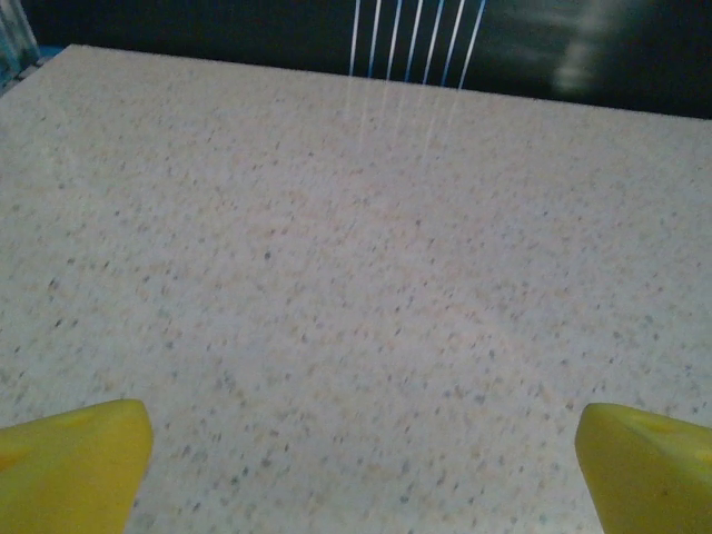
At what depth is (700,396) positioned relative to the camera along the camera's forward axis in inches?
8.02

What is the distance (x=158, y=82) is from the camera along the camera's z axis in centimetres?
36.5

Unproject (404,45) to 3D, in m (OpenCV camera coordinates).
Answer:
(0.046, -0.210, 0.409)

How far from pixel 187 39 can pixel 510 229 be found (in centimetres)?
34.9

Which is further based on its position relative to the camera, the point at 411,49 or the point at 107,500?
the point at 411,49

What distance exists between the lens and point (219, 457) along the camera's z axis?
16.3 centimetres

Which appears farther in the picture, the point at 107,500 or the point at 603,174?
the point at 603,174

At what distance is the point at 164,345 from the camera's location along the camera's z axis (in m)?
0.194

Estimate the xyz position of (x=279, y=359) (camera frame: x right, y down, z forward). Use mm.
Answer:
(-34, 42, 195)

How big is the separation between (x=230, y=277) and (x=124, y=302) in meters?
0.051

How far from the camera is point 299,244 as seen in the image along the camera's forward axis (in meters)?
0.247

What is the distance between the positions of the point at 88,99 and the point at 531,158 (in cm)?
35.1

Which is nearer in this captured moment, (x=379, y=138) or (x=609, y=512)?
(x=609, y=512)

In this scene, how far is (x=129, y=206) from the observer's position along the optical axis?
0.837ft

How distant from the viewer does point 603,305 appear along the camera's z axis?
0.238 m

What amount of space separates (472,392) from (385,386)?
0.128 ft

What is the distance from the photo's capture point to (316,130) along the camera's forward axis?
1.101 ft

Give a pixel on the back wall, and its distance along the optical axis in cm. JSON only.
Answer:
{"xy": [412, 45], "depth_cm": 40.9}
